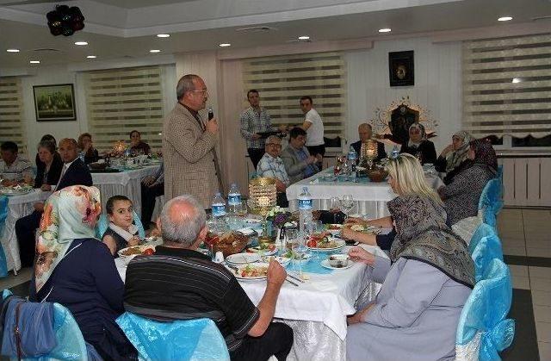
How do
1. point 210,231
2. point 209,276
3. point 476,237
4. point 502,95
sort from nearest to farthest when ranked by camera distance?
point 209,276
point 476,237
point 210,231
point 502,95

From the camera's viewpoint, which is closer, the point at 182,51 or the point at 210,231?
the point at 210,231

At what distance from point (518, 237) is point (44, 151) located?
5168mm

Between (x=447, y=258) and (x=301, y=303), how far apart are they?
2.02ft

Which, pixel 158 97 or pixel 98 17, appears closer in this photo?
pixel 98 17

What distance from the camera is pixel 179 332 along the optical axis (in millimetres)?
1826

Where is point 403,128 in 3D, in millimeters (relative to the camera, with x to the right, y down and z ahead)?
(1908, -771, 8039)

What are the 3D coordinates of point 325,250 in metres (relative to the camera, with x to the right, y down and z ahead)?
(0.25, 0.35, 2.72)

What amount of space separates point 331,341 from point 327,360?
4.0 inches

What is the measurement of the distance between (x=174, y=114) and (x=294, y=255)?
155 centimetres

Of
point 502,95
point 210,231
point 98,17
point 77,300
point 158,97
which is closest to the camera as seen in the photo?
point 77,300

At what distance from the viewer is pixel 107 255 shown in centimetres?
221

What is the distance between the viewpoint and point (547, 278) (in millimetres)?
4508

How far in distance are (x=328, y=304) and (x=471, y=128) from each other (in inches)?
243

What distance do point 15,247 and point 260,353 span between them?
12.3ft

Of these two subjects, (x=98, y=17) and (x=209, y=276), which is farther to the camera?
(x=98, y=17)

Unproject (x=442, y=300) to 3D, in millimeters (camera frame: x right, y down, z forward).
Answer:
(679, 485, 2186)

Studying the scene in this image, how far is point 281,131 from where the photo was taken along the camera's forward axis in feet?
27.5

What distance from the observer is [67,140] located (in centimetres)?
513

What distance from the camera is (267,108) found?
8844 mm

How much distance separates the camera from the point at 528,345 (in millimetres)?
3312

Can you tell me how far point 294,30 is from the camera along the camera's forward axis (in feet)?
22.3

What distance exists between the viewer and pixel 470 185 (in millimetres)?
4535
